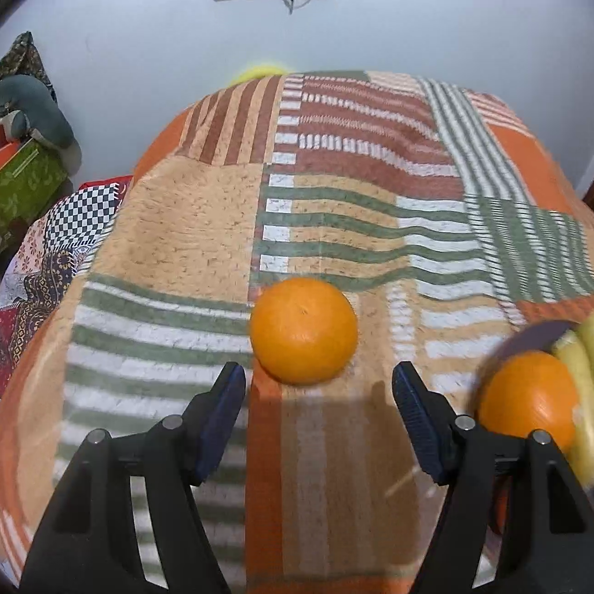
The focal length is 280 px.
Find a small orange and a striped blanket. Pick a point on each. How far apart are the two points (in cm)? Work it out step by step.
Small orange: pixel (302, 326), depth ~ 14.6 cm
Striped blanket: pixel (409, 193), depth ~ 25.1 cm
Offset in the image plane ~ 15.1 cm
Depth offset = 25.1 - 14.6 = 10.5 cm
Total distance = sqrt(offset in the image plane**2 + depth offset**2) = sqrt(15.1**2 + 10.5**2) = 18.4 cm
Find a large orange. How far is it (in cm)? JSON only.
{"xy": [531, 392], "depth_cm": 10.2}
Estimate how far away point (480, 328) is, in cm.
18.0
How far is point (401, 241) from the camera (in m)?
0.222
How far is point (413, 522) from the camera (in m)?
0.105
